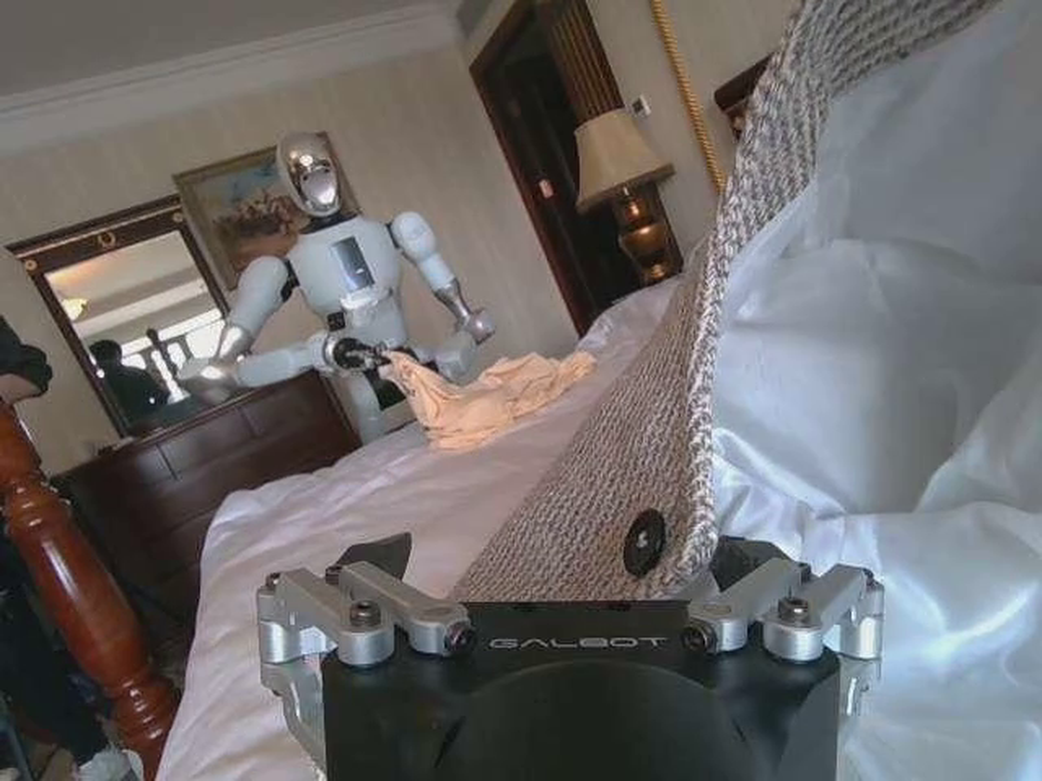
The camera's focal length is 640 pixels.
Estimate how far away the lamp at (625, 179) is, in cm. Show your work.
Actual span ≈ 56.6 cm
Opposite edges: (625, 111), (625, 253)
Span in pixels = 253 - 111 = 142 px
Distance = focal length · actual span / span in pixels = 640 · 56.6 / 142 = 255.1 cm
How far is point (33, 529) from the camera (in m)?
0.966
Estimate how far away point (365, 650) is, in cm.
13.5
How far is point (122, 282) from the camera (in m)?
3.020
